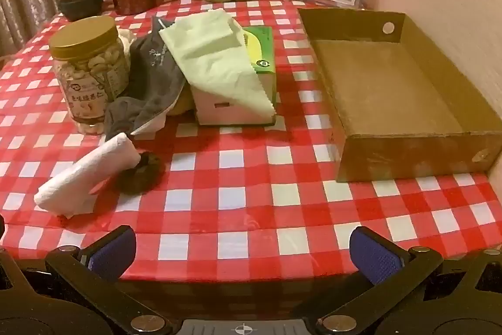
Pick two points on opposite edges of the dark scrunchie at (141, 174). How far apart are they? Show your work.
Actual size ~ 5.4 cm
Edges: (124, 193), (159, 158)
Apparent size = sqrt((159 - 124)**2 + (193 - 158)**2) = 49 px
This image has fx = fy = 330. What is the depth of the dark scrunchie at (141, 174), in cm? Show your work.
Depth = focal length * actual size / apparent size = 330 * 5.4 / 49 = 36.4 cm
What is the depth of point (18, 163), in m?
0.376
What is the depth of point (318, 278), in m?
0.262
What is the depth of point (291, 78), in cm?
47.5
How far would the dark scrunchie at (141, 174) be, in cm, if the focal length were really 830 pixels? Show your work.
Depth = focal length * actual size / apparent size = 830 * 5.4 / 49 = 91.5 cm
